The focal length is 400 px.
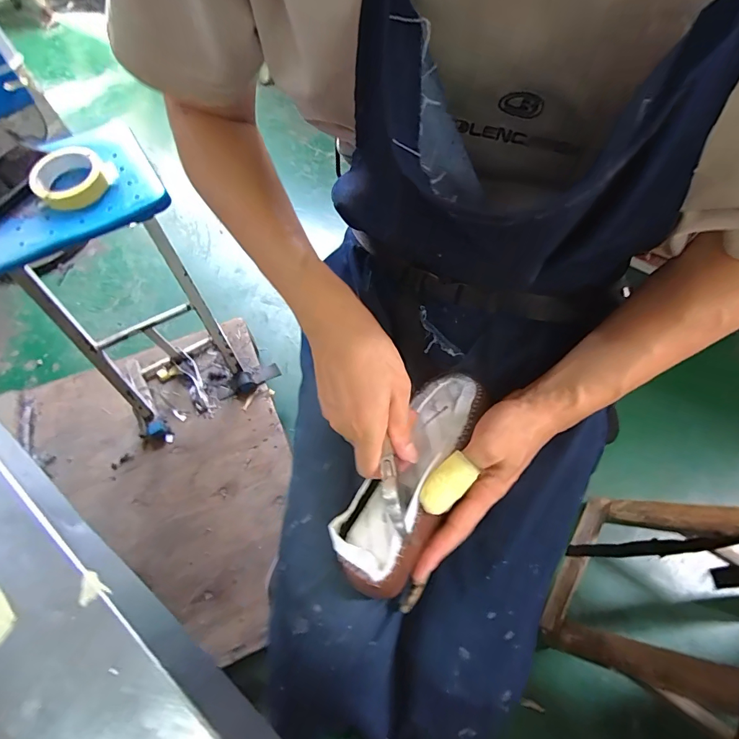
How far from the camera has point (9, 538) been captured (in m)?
0.278

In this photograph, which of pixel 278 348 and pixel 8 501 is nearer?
pixel 8 501

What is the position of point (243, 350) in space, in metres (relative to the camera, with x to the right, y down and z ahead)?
(-0.333, -0.050, 1.052)

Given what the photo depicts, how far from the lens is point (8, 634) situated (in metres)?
0.248

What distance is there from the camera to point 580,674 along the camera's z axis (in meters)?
0.826

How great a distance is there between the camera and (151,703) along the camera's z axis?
227 millimetres

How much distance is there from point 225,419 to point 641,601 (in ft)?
3.338

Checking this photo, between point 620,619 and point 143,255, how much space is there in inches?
67.87

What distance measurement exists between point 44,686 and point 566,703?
0.958 meters

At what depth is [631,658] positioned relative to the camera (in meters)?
0.614

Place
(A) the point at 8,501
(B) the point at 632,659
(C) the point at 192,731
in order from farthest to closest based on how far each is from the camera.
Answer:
(B) the point at 632,659 > (A) the point at 8,501 > (C) the point at 192,731

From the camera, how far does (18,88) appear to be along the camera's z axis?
148.6cm

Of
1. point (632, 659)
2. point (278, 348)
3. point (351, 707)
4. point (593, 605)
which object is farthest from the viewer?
point (278, 348)

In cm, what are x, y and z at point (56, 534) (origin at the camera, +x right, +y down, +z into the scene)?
(-22.2, 11.6, 28.1)

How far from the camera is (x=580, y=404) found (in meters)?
0.336

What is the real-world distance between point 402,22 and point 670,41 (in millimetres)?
128

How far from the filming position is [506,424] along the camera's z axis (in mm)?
330

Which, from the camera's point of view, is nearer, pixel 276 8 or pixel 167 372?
pixel 276 8

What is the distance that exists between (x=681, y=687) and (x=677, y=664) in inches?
1.13

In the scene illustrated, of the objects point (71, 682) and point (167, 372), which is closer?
point (71, 682)

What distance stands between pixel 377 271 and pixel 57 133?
6.276 ft

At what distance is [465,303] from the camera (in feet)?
1.296

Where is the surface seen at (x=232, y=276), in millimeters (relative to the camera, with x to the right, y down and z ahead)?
(-456, -310, 1317)
